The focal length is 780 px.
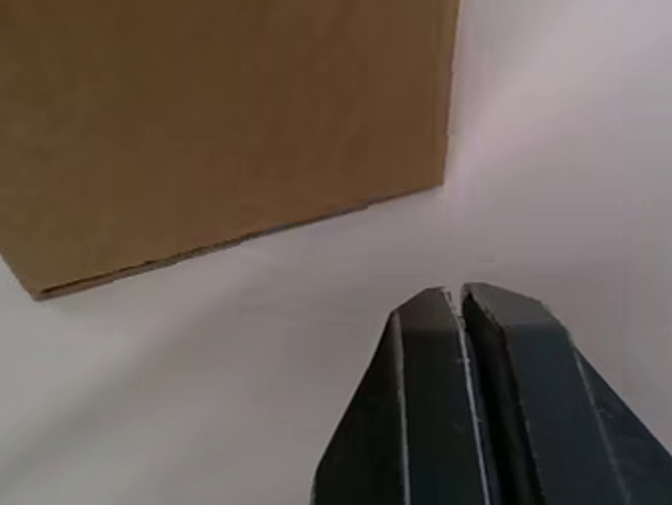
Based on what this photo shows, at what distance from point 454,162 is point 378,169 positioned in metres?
0.017

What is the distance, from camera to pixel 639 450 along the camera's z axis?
6.4cm

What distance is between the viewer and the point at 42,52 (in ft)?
0.248

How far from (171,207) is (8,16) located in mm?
35

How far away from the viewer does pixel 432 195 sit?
117mm

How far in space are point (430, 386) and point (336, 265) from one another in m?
0.044

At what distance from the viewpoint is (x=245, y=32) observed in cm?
8.1

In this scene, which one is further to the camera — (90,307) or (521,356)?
(90,307)

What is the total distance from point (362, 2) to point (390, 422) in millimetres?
44

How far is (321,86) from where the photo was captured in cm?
9.2

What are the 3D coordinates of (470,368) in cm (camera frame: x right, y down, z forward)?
(1.3, 1.1, 7.2)

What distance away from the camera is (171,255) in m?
0.111

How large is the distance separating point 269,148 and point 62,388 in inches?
1.66

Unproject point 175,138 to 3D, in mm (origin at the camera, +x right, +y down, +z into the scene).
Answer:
(-18, -13, 91)

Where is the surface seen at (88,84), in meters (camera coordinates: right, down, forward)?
(-0.025, -0.017, 0.080)

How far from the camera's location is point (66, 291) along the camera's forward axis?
0.111 metres

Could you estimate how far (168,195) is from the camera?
0.100 m

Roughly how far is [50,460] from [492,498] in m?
0.062

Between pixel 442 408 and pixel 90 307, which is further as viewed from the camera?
pixel 90 307

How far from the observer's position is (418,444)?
0.208 ft
